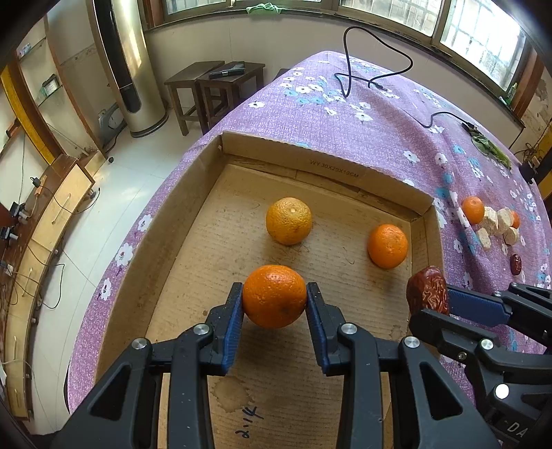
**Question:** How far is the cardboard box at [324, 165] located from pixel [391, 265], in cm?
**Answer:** 9.5 centimeters

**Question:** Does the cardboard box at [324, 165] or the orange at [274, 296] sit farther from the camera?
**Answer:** the cardboard box

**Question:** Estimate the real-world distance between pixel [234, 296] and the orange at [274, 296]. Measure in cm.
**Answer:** 2.1 centimeters

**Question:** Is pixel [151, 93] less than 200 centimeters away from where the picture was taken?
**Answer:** yes

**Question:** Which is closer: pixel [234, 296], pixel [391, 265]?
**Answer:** pixel [234, 296]

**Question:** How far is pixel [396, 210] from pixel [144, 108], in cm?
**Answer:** 179.2 centimeters

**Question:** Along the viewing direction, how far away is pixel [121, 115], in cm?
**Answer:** 129.8 centimeters

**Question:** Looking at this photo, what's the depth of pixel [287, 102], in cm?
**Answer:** 25.5 centimeters

